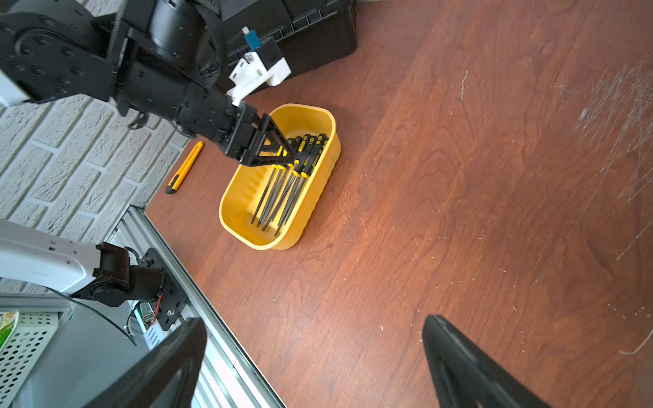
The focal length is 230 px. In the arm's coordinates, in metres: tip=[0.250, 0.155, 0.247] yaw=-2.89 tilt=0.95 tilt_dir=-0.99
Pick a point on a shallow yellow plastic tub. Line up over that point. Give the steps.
Shallow yellow plastic tub: pixel (298, 119)
Going straight down, the gripper lands at: (393, 316)
Offset right in the picture: about -0.138 m
Offset up in the picture: about 0.324 m
Picture right, in the arm's axes = (cos(yaw), sin(yaw)) = (cos(-2.89), sin(-2.89)) = (-0.969, -0.249)
Picture up, in the arm's axes = (-sin(yaw), cos(yaw)) = (0.249, -0.969)
Move = offset right * picture right + offset up * picture up = -0.138 * (-0.969, -0.249) + 0.324 * (0.249, -0.969) = (0.214, -0.280) m
Target = tip + move = (0.250, 0.155) + (0.214, -0.280) = (0.464, -0.125) m
Length of the move = sqrt(0.214^2 + (-0.280)^2) = 0.352 m
Lined up before the move (within 0.02 m)? 0.352 >= 0.02, so no
